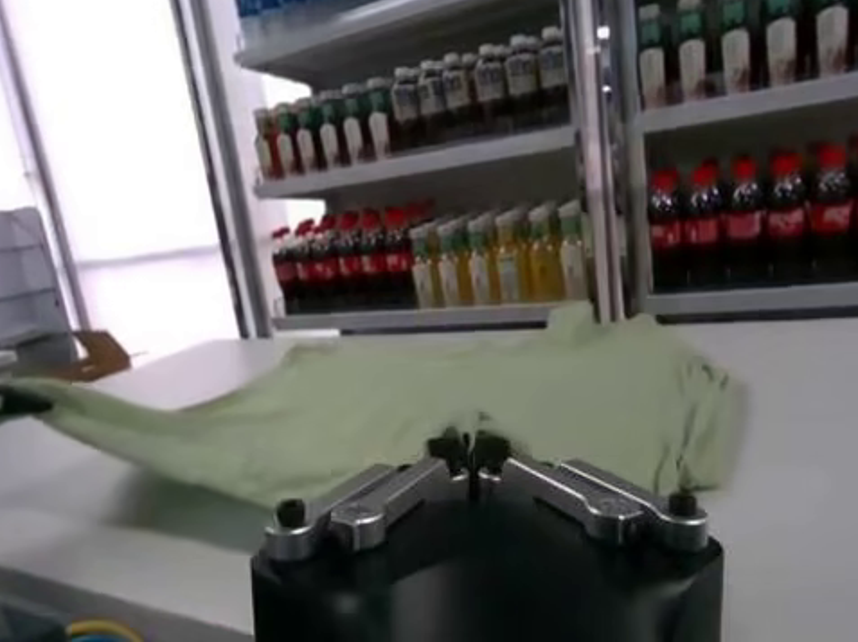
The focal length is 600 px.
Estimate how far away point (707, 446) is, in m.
0.442
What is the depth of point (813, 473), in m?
0.392
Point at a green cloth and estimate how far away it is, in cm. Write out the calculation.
Location: (603, 394)
Endpoints: (45, 416), (742, 394)
Size in pixels = sqrt((742 - 45)^2 + (416 - 394)^2) = 697 px
Actual size ≈ 60.2 cm
Depth = focal length * actual size / size in pixels = 600 * 60.2 / 697 = 51.8 cm
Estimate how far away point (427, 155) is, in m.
1.360
